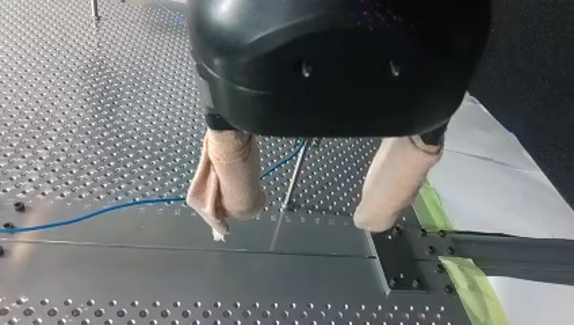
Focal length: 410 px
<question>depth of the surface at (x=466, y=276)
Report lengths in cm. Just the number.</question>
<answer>51.9</answer>
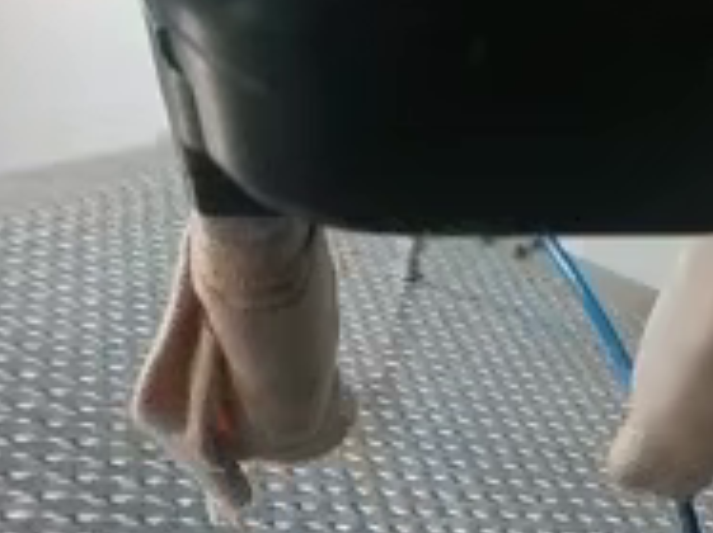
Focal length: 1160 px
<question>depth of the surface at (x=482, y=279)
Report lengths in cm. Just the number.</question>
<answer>81.2</answer>
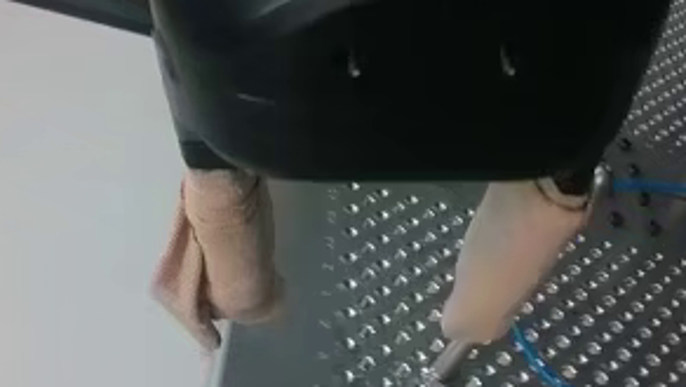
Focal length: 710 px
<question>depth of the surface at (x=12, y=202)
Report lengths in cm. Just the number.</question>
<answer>37.8</answer>
